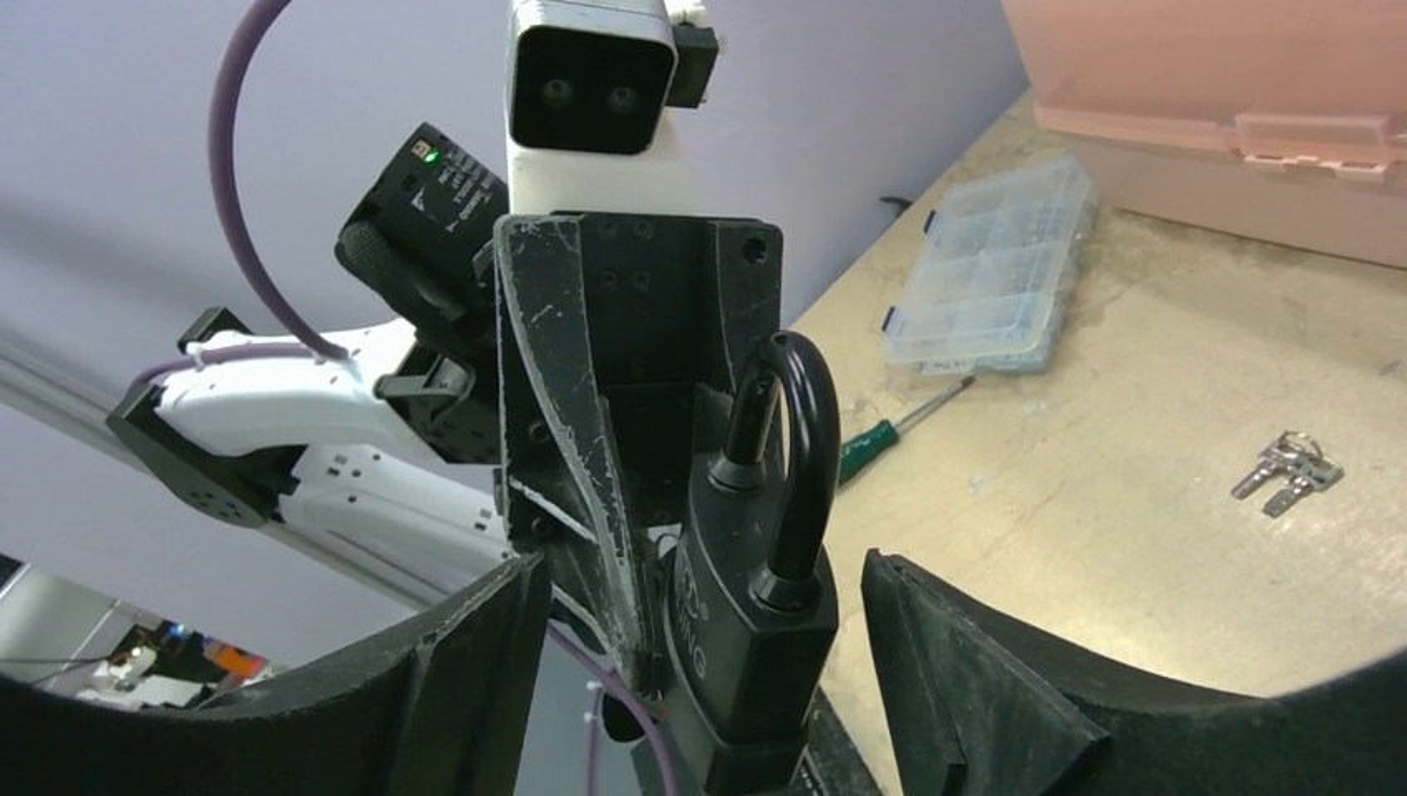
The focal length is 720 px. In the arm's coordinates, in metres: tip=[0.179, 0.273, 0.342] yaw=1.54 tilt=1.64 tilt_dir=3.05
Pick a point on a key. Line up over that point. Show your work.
Key: pixel (1316, 473)
Where the gripper would land: (707, 535)
Error right in the image ≈ 0.146 m
Error up in the image ≈ 0.164 m
Image right, in the arm's axes = (cos(yaw), sin(yaw)) = (cos(1.54), sin(1.54)) = (0.031, 1.000)
Image up, in the arm's axes = (-sin(yaw), cos(yaw)) = (-1.000, 0.031)
Move = error right × image right + error up × image up = 0.146 × (0.031, 1.000) + 0.164 × (-1.000, 0.031) = (-0.159, 0.151) m
Target = tip + move = (0.179, 0.273) + (-0.159, 0.151) = (0.020, 0.424) m
Length of the move = √((-0.159)² + 0.151²) = 0.219 m
Lined up already (within 0.02 m)? 0.219 ≥ 0.02, so no
